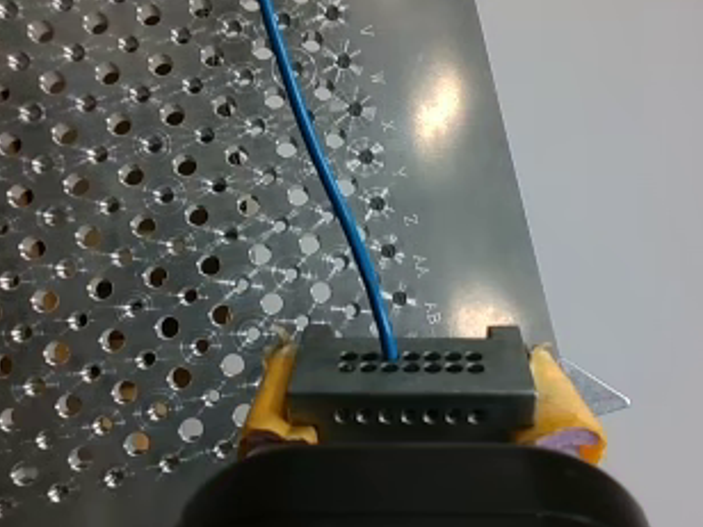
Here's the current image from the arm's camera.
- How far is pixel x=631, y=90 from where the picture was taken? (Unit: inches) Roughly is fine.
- 12 inches
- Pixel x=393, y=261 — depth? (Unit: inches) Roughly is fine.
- 11 inches
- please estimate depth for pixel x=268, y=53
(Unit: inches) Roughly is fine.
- 11 inches
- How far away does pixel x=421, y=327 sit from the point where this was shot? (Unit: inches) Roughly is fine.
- 11 inches
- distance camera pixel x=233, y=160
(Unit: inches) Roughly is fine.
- 11 inches
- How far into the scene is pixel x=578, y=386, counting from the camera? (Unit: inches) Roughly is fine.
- 12 inches
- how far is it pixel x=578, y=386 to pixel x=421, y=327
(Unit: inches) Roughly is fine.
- 3 inches
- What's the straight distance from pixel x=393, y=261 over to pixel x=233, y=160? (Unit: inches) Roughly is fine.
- 3 inches
